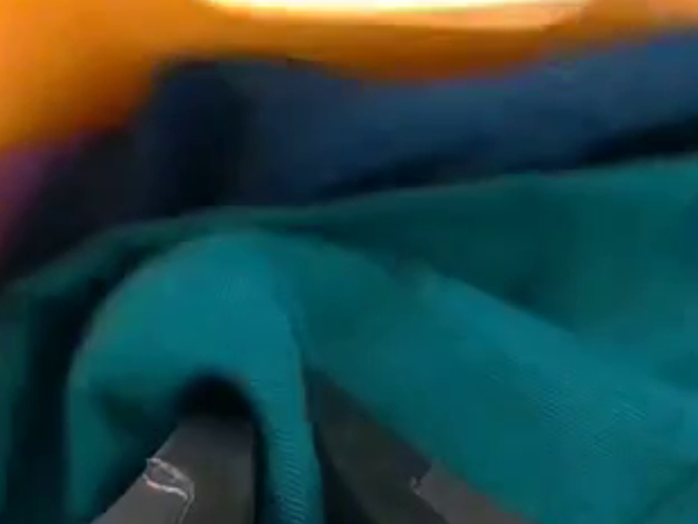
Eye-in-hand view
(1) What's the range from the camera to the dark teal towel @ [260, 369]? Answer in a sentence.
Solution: It's 3.5 inches away.
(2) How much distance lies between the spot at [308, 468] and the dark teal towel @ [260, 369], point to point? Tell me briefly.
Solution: Somewhere around 0.6 inches.
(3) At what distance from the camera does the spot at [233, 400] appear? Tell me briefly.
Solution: Close to 3.5 inches.
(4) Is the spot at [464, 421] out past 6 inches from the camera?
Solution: No
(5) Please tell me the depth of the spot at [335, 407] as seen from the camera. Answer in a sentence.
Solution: I'd say 3.6 inches.
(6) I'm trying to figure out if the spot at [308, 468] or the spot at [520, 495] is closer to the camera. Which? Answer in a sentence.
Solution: The spot at [308, 468] sits closer.
